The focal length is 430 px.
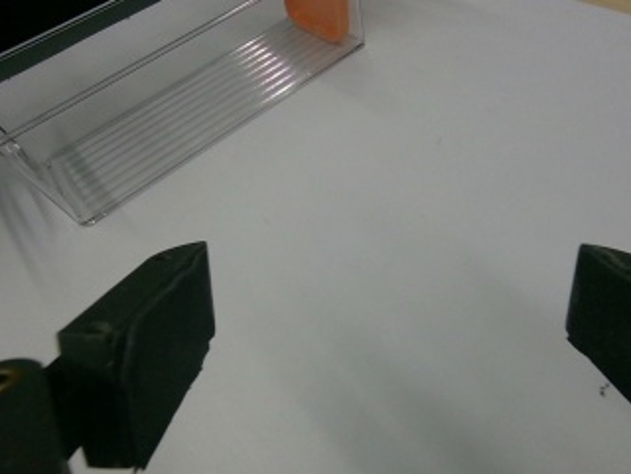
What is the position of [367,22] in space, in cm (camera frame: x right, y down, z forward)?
(4.5, -18.2, 36.0)

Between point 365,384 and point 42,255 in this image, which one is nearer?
point 365,384

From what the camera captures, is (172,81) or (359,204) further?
(172,81)

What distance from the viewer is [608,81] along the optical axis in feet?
0.85

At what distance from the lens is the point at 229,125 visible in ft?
1.03

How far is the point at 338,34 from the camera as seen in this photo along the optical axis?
33.6 cm

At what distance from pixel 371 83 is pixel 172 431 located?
251mm

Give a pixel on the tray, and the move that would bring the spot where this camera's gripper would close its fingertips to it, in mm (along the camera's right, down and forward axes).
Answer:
[133,109], offset (-162, -107, 242)

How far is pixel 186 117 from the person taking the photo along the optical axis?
0.33 m

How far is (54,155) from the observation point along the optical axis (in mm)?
339

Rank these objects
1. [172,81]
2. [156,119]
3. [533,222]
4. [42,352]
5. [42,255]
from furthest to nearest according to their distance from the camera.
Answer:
[172,81], [156,119], [42,255], [42,352], [533,222]

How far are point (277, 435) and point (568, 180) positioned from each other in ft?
0.65

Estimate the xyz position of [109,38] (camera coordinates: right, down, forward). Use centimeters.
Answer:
(-20.0, -19.4, 43.4)

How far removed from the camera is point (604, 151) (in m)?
0.23

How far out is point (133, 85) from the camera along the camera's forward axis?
37.4 centimetres

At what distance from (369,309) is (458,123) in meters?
0.14

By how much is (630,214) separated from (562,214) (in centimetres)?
3.2

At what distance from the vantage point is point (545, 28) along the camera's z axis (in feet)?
1.00
